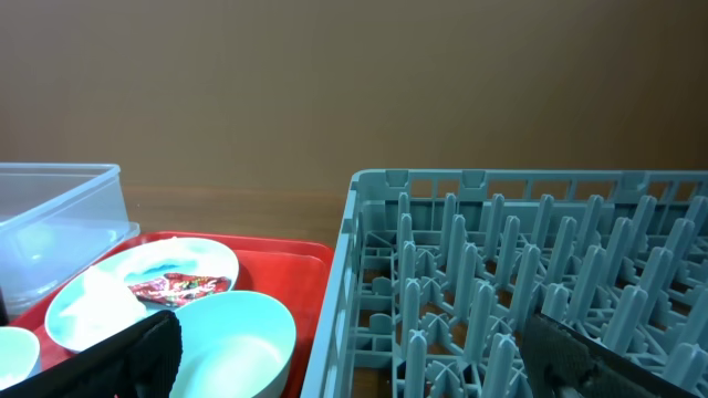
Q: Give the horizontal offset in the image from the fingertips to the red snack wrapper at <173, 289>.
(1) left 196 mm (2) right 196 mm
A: 1
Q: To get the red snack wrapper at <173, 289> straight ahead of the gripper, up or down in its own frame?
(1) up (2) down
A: 2
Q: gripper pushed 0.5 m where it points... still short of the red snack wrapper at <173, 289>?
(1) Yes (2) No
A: 2
